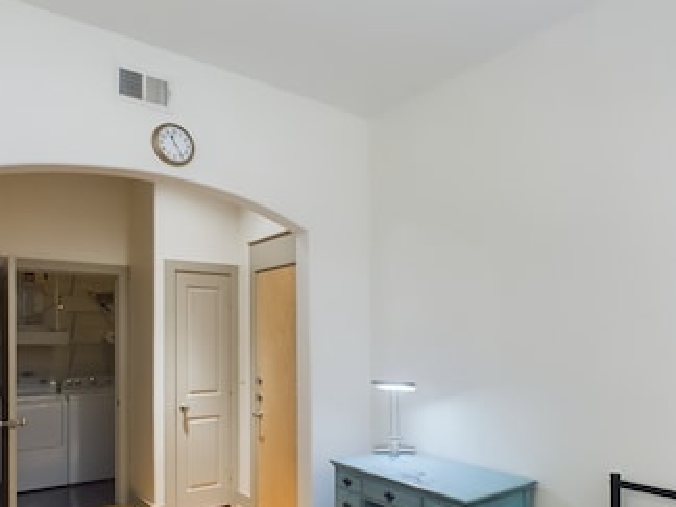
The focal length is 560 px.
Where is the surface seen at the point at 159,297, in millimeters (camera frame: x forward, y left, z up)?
(4719, 1441, -404)

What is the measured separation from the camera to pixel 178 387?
4716 mm

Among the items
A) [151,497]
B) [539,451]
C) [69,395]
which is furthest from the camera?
[69,395]

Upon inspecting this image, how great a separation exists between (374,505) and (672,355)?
1.81 meters

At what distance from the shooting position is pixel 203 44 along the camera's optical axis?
328 centimetres

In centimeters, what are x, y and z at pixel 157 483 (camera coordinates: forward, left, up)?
(448, 148, -191)

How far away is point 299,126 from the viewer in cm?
384

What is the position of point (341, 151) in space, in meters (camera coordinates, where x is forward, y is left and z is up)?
(4.02, -0.04, 0.66)

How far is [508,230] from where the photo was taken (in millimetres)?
2961

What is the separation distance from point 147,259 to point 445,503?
3.41m

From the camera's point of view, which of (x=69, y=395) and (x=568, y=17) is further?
(x=69, y=395)

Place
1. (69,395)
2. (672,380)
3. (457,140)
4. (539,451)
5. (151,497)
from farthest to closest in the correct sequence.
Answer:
(69,395) → (151,497) → (457,140) → (539,451) → (672,380)

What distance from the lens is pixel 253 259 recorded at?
5012 mm

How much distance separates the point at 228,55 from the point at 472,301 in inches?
75.8

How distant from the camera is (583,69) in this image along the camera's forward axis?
2722 mm

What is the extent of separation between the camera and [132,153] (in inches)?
122

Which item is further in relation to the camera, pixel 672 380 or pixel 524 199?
pixel 524 199

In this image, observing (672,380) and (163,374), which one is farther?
(163,374)

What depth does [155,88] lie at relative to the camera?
128 inches

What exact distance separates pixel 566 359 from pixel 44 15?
2981mm

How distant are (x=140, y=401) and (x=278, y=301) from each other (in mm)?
1647

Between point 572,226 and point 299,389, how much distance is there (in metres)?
2.05

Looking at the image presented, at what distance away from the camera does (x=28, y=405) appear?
5.72m
